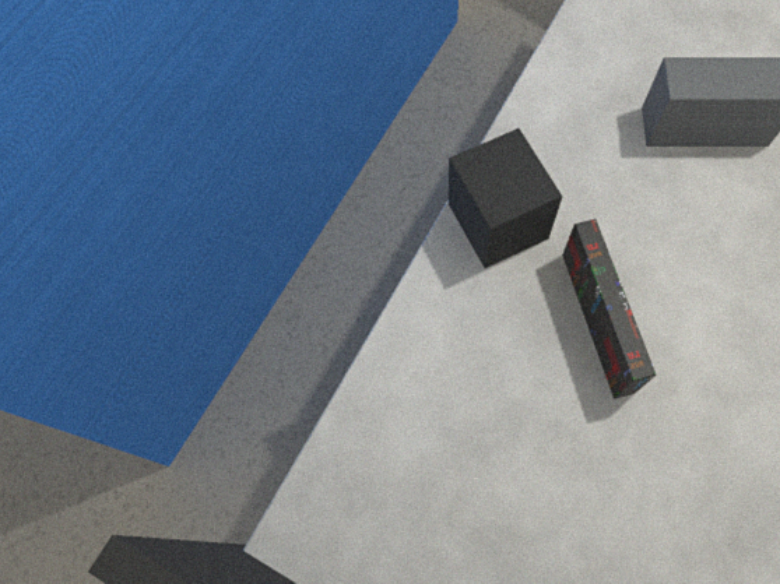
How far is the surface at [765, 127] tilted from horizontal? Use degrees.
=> 90
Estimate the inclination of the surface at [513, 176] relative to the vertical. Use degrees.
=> 90
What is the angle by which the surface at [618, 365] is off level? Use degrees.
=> 90
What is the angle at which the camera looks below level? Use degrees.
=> 70
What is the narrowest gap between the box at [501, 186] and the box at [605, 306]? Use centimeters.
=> 2.0
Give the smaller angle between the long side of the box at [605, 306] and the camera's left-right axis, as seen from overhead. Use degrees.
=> 77
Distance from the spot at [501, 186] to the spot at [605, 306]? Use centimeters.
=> 13.1
